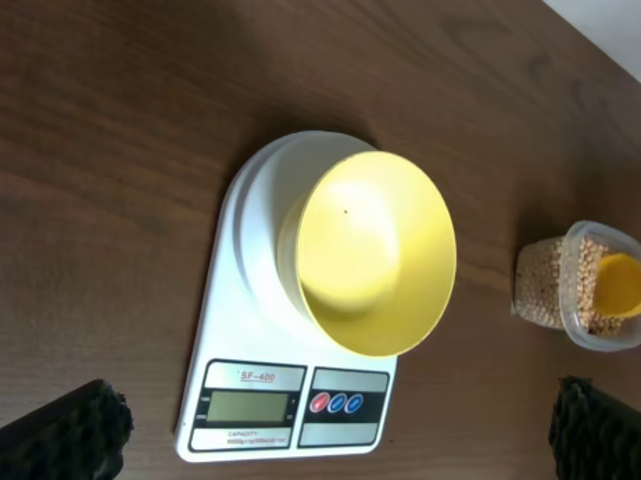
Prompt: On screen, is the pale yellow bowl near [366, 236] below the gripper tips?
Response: no

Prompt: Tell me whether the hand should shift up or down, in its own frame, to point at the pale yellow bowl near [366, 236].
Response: down

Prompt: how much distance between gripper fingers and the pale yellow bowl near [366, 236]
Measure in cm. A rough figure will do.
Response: ~21 centimeters

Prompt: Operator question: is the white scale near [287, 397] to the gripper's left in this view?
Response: yes

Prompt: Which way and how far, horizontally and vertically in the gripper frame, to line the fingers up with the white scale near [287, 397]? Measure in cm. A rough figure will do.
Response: left: 4 centimeters, down: 14 centimeters

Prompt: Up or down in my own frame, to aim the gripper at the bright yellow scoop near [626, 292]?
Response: down

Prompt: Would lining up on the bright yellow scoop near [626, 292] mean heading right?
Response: yes

